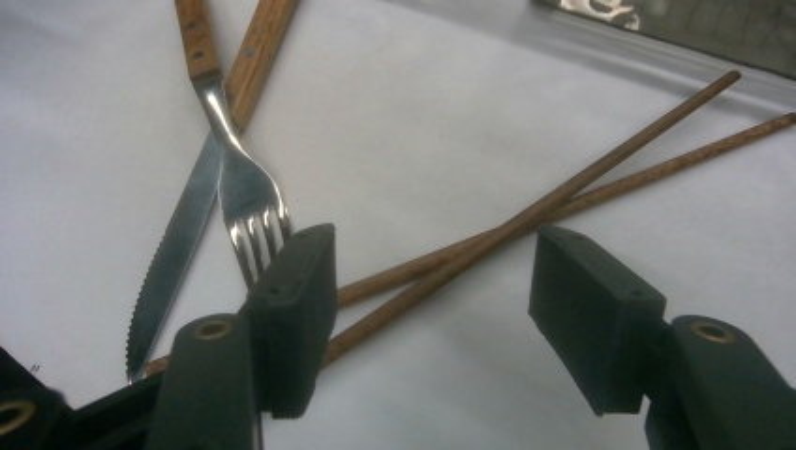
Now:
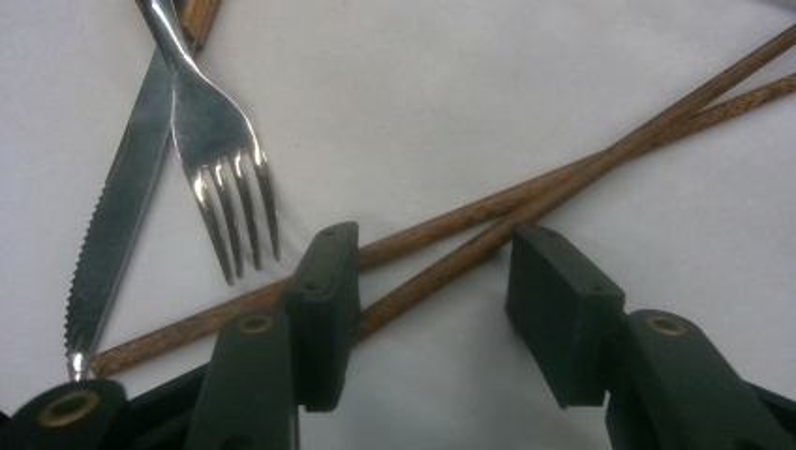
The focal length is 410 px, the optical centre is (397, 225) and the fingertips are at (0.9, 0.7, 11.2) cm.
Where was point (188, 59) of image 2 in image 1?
[234, 139]
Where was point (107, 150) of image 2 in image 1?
[169, 208]
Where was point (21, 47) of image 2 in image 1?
[110, 132]
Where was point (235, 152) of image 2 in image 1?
[264, 209]
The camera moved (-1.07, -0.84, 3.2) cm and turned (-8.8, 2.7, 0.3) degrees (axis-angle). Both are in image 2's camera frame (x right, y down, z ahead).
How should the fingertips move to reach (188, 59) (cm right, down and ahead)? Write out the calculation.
Match in image 1: (234, 139)
Lens distortion: small, but the parallax is too slight for a reliable depth
Estimated depth ~ 13.3 cm
Right of the camera = (x - centre x) * depth / focal length = (188 - 397) * 13.3 / 410 = -6.8 cm
Down from the camera = (y - centre y) * depth / focal length = (59 - 225) * 13.3 / 410 = -5.4 cm
From the fingertips = (right, down, depth) - fingertips = (-6.8, -5.4, 13.3) - (0.9, 0.7, 11.2) = (-7.7, -6.1, 2.1) cm
Between the fingers? no
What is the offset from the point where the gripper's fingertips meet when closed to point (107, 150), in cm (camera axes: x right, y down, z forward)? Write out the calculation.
Match in image 1: (169, 208)
Lens distortion: small
Without the rotation = (169, 208) rotated by (8.8, -2.7, -0.3) degrees = (138, 144)
Parallax in x = 138 - 107 = 31 px
Pixels from centre = 138 - 397 = -259 px
Depth = (focal length * move right - pixels from centre * move ahead) / parallax = (410 * (-1.07) - (-259) * 3.2) / 31 = (-438.7 - (-828.8)) / 31 = 390.1 / 31 = 12.6 cm
Right of the camera = (x - centre x) * depth / focal length = (107 - 397) * 12.6 / 410 = -8.9 cm
Down from the camera = (y - centre y) * depth / focal length = (150 - 225) * 12.6 / 410 = -2.3 cm
From the fingertips = (right, down, depth) - fingertips = (-8.9, -2.3, 12.6) - (0.9, 0.7, 11.2) = (-9.8, -3.0, 1.4) cm
Between the fingers? no
